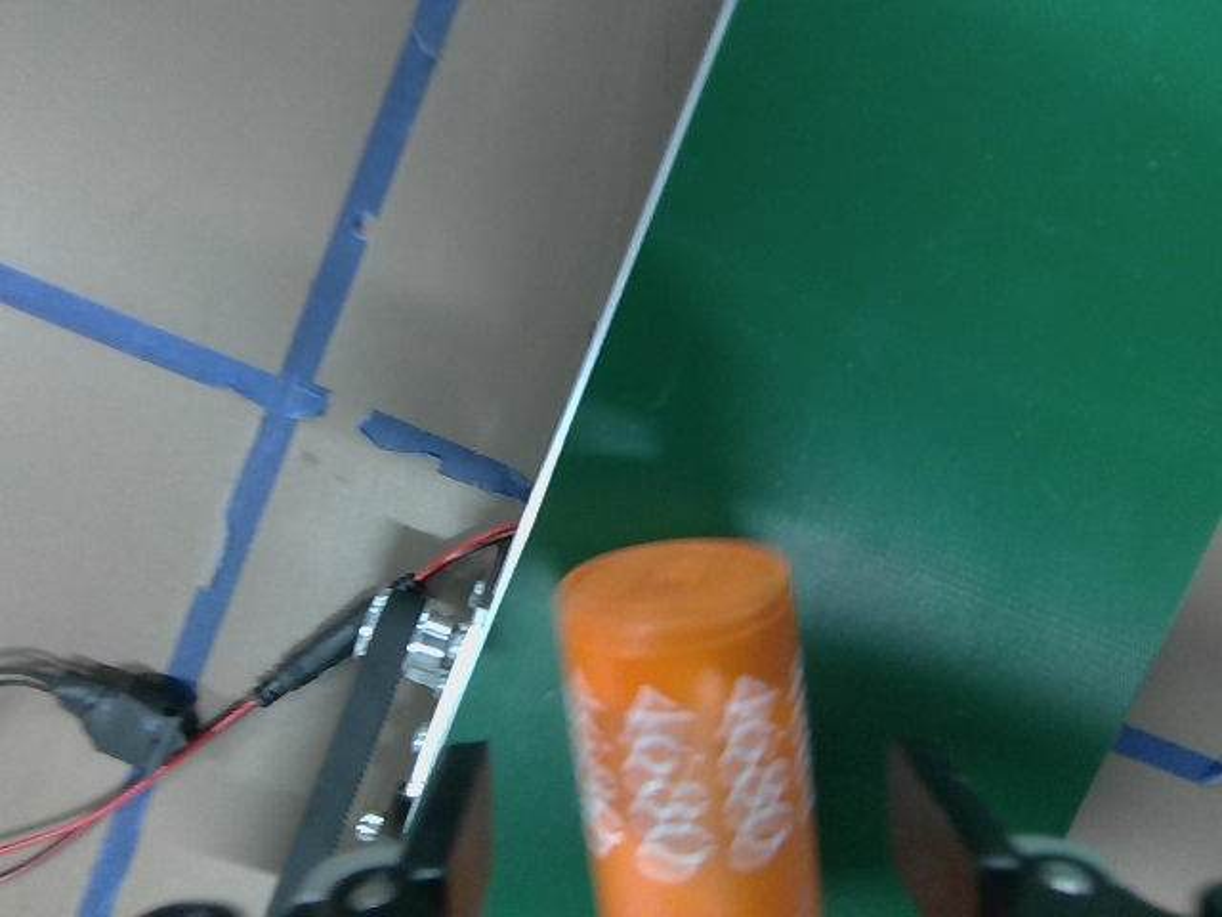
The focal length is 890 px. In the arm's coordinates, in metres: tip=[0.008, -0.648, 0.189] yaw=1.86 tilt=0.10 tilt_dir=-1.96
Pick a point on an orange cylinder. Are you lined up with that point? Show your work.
Orange cylinder: pixel (690, 726)
Going straight down, the gripper lands at: (685, 776)
Offset right in the picture ≈ 0.001 m
Offset up in the picture ≈ 0.009 m
Picture right, in the arm's axes = (cos(yaw), sin(yaw)) = (cos(1.86), sin(1.86)) = (-0.285, 0.958)
Picture up, in the arm's axes = (-sin(yaw), cos(yaw)) = (-0.958, -0.285)
Move = offset right · picture right + offset up · picture up = 0.001 · (-0.285, 0.958) + 0.009 · (-0.958, -0.285) = (-0.009, -0.002) m
New position = tip + move = (0.008, -0.648) + (-0.009, -0.002) = (-0.001, -0.650) m
Length of the move = √((-0.009)² + (-0.002)²) = 0.009 m
Lined up (within 0.02 m)? 0.009 < 0.02, so yes
